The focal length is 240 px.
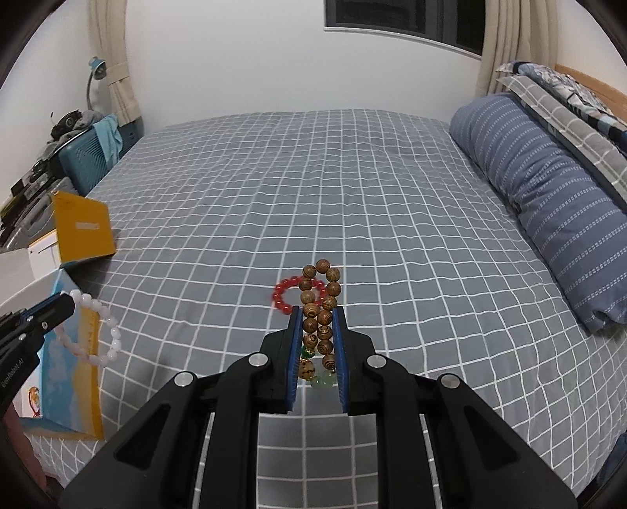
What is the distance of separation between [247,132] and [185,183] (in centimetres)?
32.9

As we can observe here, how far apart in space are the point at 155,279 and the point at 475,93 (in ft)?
4.243

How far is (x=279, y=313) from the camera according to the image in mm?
311

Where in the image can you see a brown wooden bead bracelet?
[319,302]

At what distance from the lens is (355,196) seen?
529 mm

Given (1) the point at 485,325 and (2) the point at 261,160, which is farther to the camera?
(2) the point at 261,160

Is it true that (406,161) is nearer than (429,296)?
No

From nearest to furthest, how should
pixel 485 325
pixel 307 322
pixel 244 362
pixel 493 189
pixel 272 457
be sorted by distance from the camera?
1. pixel 244 362
2. pixel 307 322
3. pixel 272 457
4. pixel 485 325
5. pixel 493 189

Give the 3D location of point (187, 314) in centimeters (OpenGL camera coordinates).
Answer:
(-19.0, -8.6, -30.1)

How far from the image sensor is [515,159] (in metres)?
0.433

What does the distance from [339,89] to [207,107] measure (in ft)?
1.966

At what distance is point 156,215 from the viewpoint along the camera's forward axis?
1.617 ft

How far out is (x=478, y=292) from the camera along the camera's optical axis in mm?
323

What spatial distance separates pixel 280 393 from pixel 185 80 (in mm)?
1248

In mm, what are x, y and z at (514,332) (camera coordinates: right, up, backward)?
(286, -114, -256)

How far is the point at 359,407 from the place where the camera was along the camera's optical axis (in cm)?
6.1

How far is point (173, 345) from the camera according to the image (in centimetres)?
26.3

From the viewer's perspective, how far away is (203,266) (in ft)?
1.216
